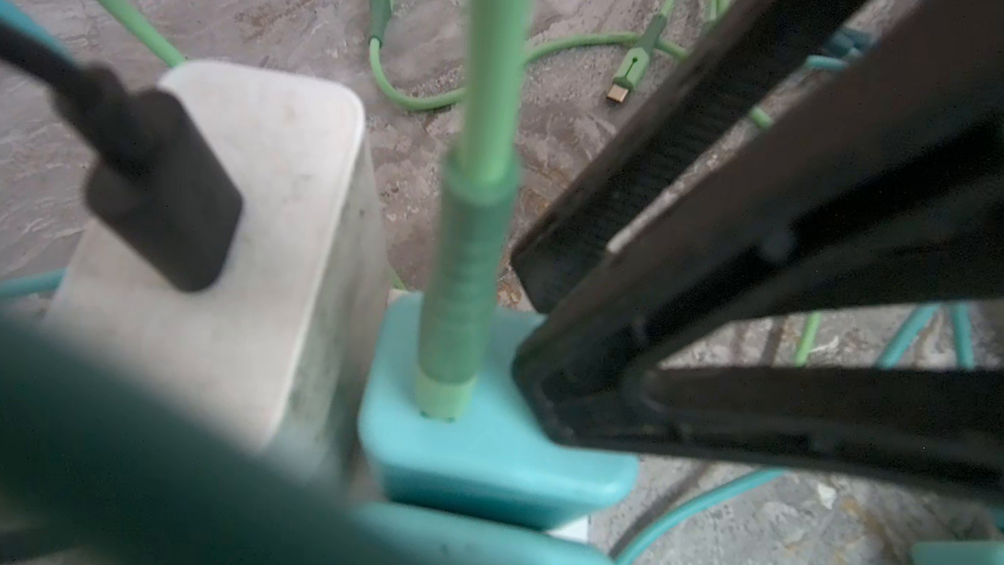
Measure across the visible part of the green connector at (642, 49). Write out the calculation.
True span: about 3.9 cm
Edges: (614, 101), (662, 14)
Span in pixels = sqrt((662 - 614)^2 + (101 - 14)^2) = 99 px
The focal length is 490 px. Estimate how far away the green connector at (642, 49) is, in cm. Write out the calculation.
Distance = focal length * true span / span in pixels = 490 * 3.9 / 99 = 19.3 cm
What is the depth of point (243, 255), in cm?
6.7
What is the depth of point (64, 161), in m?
0.165
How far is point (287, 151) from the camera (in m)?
0.073
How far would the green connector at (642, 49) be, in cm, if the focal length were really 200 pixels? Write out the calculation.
Distance = focal length * true span / span in pixels = 200 * 3.9 / 99 = 7.9 cm
